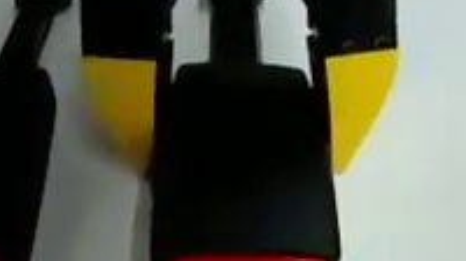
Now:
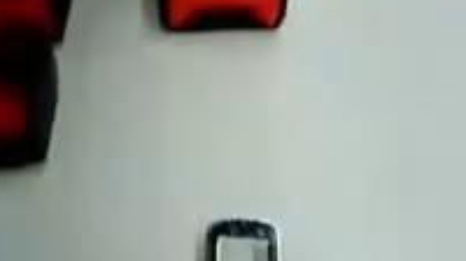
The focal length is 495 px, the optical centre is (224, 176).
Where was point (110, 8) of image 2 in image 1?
[92, 225]
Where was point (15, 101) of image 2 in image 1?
out of view
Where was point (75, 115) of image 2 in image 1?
out of view
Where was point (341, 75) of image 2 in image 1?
out of view
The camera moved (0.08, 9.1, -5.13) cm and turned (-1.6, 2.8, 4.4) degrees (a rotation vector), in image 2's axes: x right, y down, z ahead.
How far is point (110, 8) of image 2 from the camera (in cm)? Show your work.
Match in image 1: (92, 225)
Lens distortion: too large to triangulate
Estimated depth ≈ 20.9 cm
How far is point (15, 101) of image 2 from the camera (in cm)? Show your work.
Match in image 1: out of view, so can't triangulate
Estimated depth ≈ 15.0 cm
